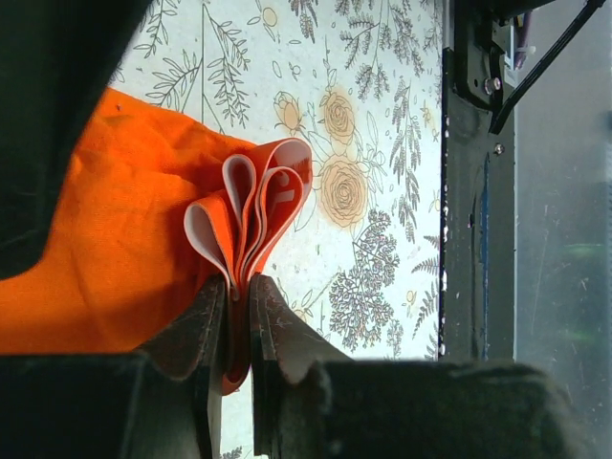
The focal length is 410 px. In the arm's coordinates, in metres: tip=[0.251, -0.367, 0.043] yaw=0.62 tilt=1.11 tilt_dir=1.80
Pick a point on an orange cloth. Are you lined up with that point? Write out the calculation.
Orange cloth: pixel (116, 279)
Where the gripper would land if lowered straight down: (200, 284)
Offset right in the picture ≈ -0.045 m
Offset up in the picture ≈ 0.003 m
Picture right, in the arm's axes = (cos(yaw), sin(yaw)) = (cos(0.62), sin(0.62)) = (0.814, 0.581)
Picture up, in the arm's axes = (-sin(yaw), cos(yaw)) = (-0.581, 0.814)
Move = offset right × picture right + offset up × picture up = -0.045 × (0.814, 0.581) + 0.003 × (-0.581, 0.814) = (-0.038, -0.024) m
Target = tip + move = (0.251, -0.367) + (-0.038, -0.024) = (0.213, -0.391) m
Distance to move = √((-0.038)² + (-0.024)²) = 0.045 m
Lined up (within 0.02 m)? 0.045 ≥ 0.02, so no
